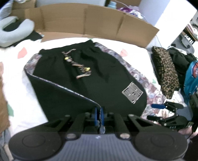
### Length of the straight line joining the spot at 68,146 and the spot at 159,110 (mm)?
475

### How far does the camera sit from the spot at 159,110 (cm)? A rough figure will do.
38

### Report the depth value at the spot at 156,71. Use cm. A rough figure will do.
50

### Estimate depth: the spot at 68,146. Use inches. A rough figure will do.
2

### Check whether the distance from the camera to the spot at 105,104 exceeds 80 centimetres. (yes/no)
no

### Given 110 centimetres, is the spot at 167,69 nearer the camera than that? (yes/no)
yes

